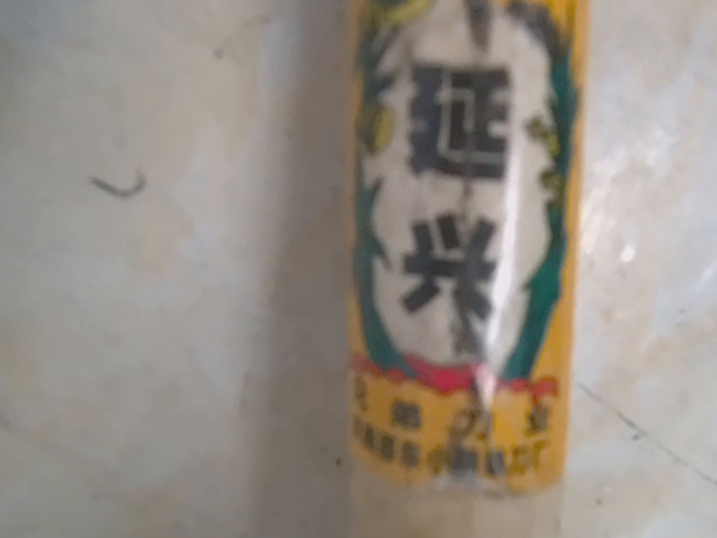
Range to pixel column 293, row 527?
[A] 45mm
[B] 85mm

B

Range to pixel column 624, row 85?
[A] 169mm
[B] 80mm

B

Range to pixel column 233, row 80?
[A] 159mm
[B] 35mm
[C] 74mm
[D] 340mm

C

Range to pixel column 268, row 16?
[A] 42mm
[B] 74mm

B

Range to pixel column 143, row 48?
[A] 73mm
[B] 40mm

A

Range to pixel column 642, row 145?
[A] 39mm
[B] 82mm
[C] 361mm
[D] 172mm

B

